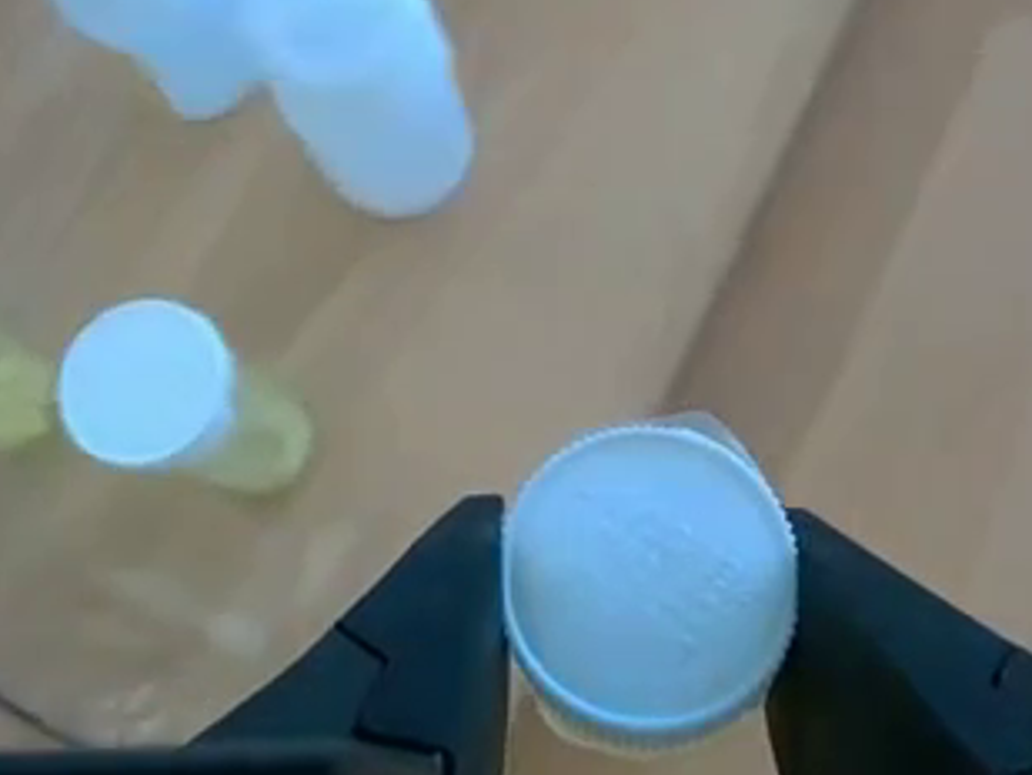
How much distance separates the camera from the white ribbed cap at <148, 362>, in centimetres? That's 17.0 cm.
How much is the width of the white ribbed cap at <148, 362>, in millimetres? Best guess: 27 mm.
